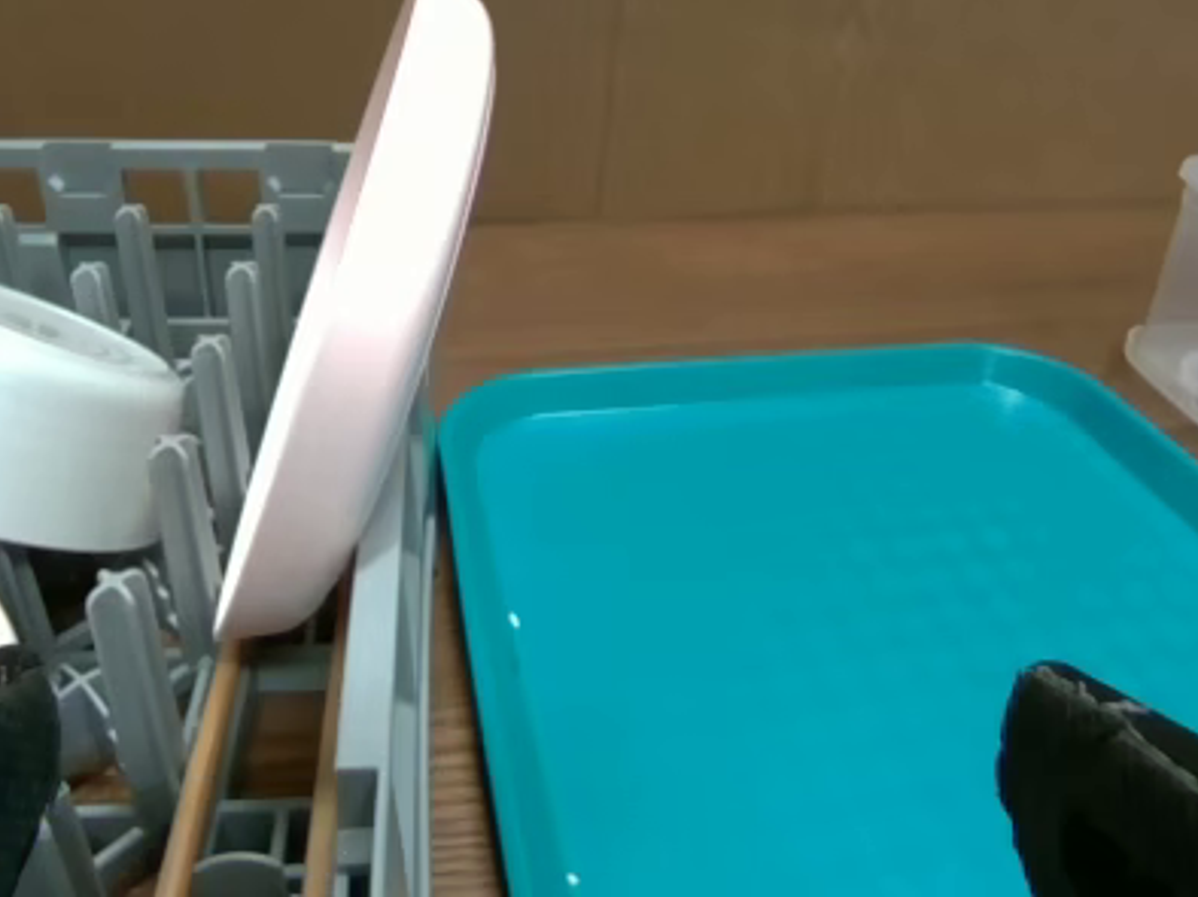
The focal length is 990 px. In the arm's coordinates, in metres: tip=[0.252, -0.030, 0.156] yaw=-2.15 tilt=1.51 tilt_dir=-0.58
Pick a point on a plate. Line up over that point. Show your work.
Plate: pixel (366, 293)
Spot straight below the gripper: below the picture
Gap right in the picture ≈ -0.032 m
Gap up in the picture ≈ 0.103 m
Picture right, in the arm's axes = (cos(yaw), sin(yaw)) = (cos(-2.15), sin(-2.15)) = (-0.547, -0.837)
Picture up, in the arm's axes = (-sin(yaw), cos(yaw)) = (0.837, -0.547)
Move = gap right × picture right + gap up × picture up = -0.032 × (-0.547, -0.837) + 0.103 × (0.837, -0.547) = (0.104, -0.030) m
Target = tip + move = (0.252, -0.030) + (0.104, -0.030) = (0.356, -0.060) m
Distance to move = √(0.104² + (-0.030)²) = 0.108 m
Lined up before moving (within 0.02 m)? 0.108 ≥ 0.02, so no
